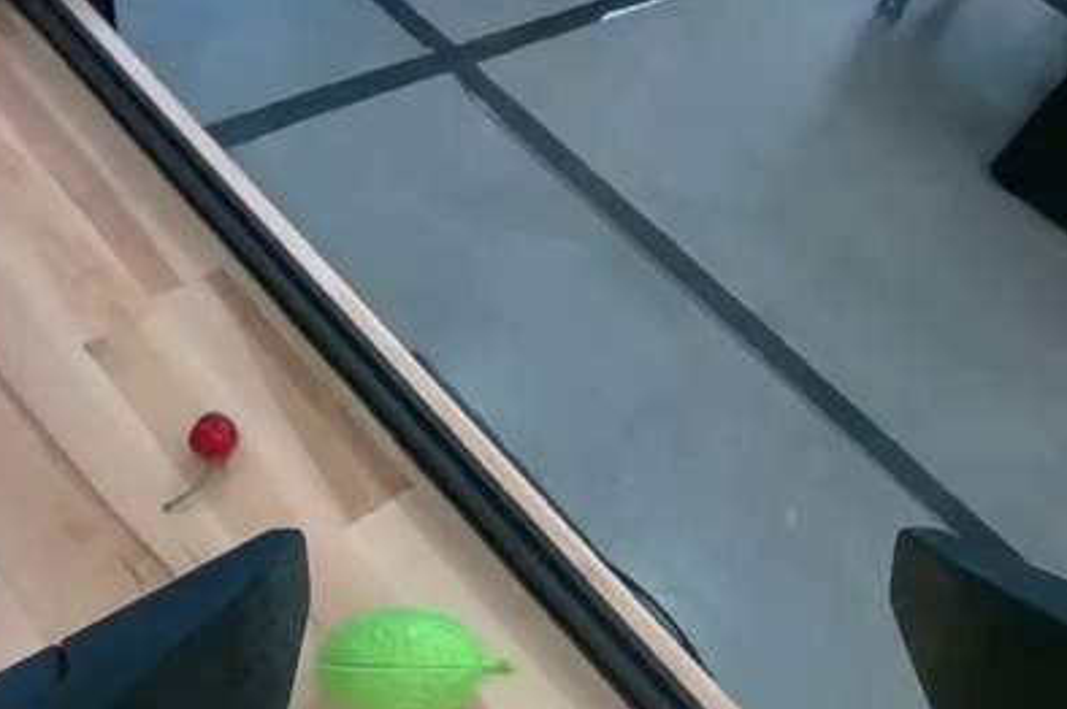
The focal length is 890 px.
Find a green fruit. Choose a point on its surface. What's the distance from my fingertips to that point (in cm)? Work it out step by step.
Where the fingertips would meet: pixel (628, 567), depth ≈ 10.9 cm
Green fruit: pixel (404, 664), depth ≈ 36.2 cm
Forward = object depth − fingertip depth = 36.2 − 10.9 = 25.3 cm
Right of the fingertips ≈ -6.7 cm
Down from the fingertips ≈ 8.3 cm
Total distance = √(forward² + right² + down²) = √(25.3² + (-6.7)² + 8.3²) = 27.5 cm
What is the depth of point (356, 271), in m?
1.634
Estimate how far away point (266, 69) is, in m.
1.885
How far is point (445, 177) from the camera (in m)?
1.837
